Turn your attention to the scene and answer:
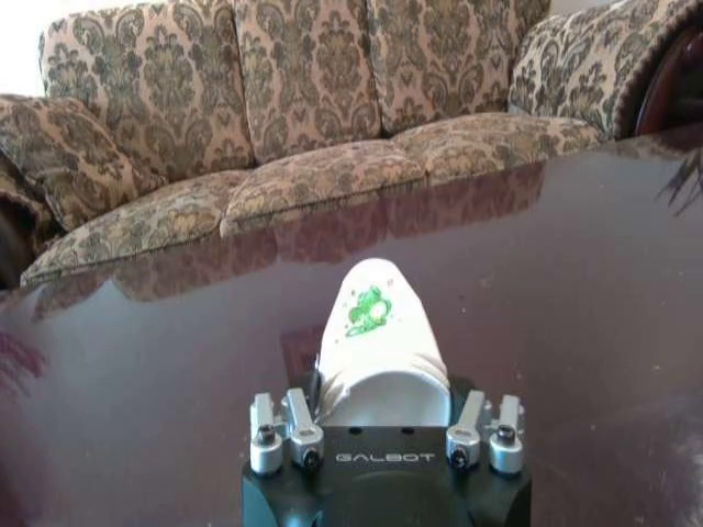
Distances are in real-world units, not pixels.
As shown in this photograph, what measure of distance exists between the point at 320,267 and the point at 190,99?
47.70 inches

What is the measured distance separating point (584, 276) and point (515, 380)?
0.464ft

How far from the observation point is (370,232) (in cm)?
47.6

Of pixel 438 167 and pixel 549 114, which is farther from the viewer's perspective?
pixel 549 114

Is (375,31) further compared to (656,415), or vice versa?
(375,31)

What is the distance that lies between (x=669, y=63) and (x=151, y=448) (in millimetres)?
1279

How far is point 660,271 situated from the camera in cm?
31.8

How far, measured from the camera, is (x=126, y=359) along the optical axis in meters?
0.34

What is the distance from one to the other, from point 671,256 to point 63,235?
132.7 cm

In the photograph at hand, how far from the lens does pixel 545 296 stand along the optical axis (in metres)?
0.31

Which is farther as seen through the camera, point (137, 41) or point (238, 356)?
point (137, 41)

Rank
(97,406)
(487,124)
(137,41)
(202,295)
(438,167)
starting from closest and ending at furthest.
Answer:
(97,406)
(202,295)
(438,167)
(487,124)
(137,41)

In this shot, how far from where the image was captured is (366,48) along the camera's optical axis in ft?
4.60

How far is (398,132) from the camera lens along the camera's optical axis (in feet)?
4.69

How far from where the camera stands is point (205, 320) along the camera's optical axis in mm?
366

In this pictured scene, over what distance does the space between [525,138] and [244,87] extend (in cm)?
103.6

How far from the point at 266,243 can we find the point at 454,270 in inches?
10.29

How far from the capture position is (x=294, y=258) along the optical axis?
450 mm

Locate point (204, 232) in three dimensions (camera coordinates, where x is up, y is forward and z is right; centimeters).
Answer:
(7.4, 90.7, -38.1)

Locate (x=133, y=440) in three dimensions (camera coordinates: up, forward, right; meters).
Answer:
(-0.092, 0.255, -0.159)

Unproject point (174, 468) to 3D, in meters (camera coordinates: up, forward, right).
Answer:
(-0.096, 0.231, -0.117)

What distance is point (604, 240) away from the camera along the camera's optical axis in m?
0.37

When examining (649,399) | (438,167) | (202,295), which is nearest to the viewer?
(649,399)
